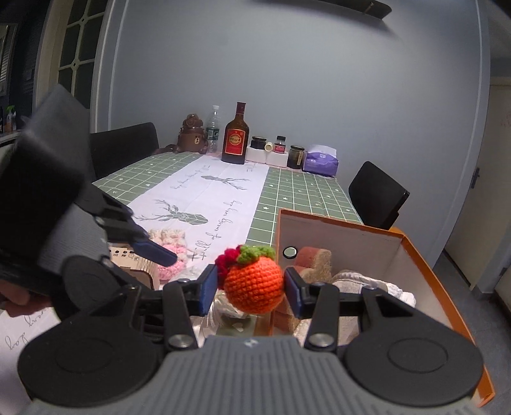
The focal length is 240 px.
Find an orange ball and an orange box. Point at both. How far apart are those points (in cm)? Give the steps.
Orange ball: pixel (254, 287), depth: about 13.1 cm
Orange box: pixel (385, 255), depth: about 34.5 cm
Gap across the image: about 21.9 cm
Depth gap = 34.5 - 13.1 = 21.4 cm
Straight-line distance = sqrt(gap across the image^2 + depth gap^2) = sqrt(21.9^2 + 21.4^2) = 30.6 cm
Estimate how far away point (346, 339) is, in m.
0.199
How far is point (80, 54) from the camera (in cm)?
104.6
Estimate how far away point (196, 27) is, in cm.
87.7
